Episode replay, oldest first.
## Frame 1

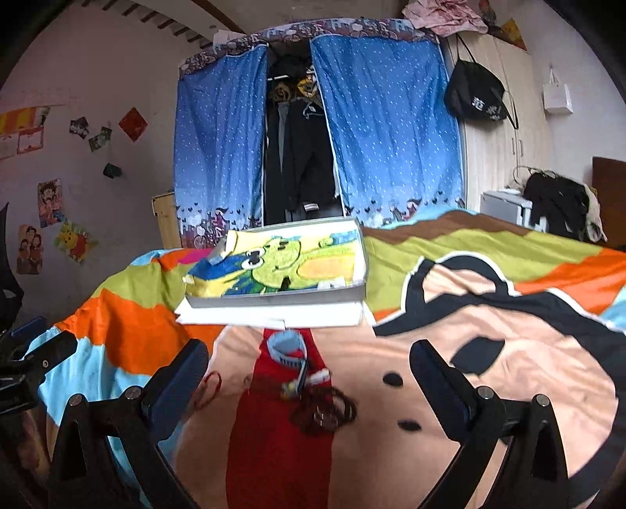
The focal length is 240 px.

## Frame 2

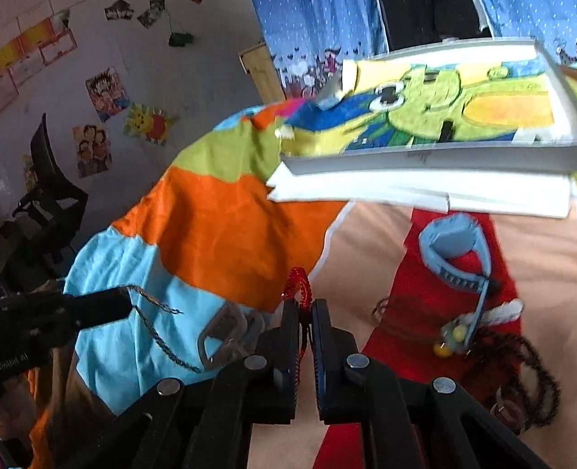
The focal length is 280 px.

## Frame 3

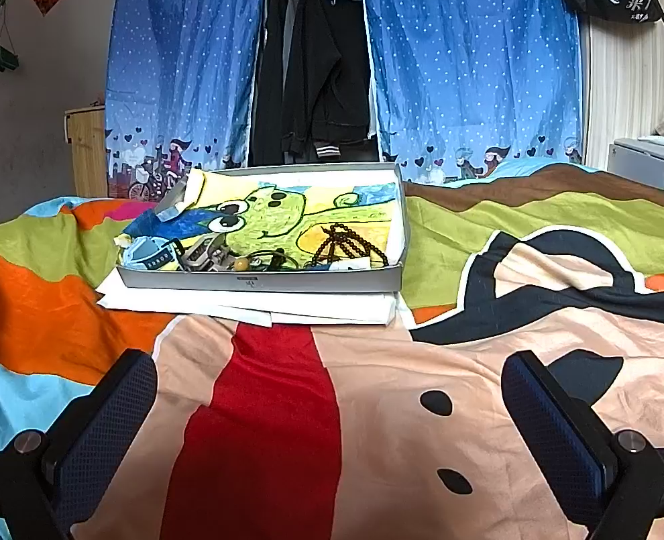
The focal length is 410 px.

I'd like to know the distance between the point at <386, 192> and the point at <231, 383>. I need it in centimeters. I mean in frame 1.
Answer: around 109.5 cm
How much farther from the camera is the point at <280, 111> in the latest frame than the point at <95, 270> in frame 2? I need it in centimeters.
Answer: 78.7 cm
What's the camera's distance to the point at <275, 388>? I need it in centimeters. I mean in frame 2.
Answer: around 7.1 cm
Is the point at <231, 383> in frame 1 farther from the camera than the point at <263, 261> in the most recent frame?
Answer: nope
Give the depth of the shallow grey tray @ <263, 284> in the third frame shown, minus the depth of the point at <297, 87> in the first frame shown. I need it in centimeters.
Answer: -57.5 cm
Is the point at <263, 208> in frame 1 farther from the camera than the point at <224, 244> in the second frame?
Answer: yep
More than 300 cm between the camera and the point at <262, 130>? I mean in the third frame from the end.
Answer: nope
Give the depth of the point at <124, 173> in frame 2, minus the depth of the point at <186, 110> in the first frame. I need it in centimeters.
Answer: 69.1 cm
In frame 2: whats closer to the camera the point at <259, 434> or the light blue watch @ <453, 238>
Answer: the point at <259, 434>
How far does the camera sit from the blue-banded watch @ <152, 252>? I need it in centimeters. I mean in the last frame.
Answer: around 47.9 cm
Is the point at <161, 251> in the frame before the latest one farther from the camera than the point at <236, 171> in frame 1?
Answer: nope
